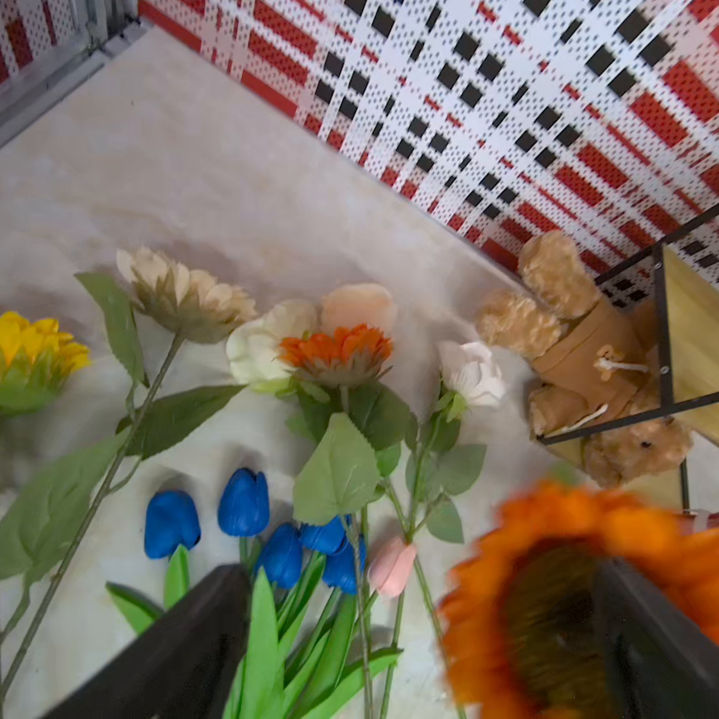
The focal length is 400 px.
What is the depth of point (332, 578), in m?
0.312
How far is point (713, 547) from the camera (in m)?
0.129
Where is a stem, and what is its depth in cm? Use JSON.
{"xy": [103, 490], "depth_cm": 26.3}
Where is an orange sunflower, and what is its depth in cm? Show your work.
Pixel: (347, 358)
Endpoints: (290, 365), (391, 350)
Apparent size = sqrt((391 - 290)**2 + (365 - 350)**2) = 102 px
Real size ~ 7.9 cm
Depth = focal length * real size / apparent size = 400 * 7.9 / 102 = 31.0 cm
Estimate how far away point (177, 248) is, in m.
0.363
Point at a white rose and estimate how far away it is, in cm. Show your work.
Pixel: (470, 372)
Endpoints: (442, 377), (499, 369)
Apparent size = sqrt((499 - 442)**2 + (377 - 369)**2) = 58 px
Real size ~ 6.3 cm
Depth = focal length * real size / apparent size = 400 * 6.3 / 58 = 43.4 cm
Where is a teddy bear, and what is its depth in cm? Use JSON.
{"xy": [582, 348], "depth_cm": 46.0}
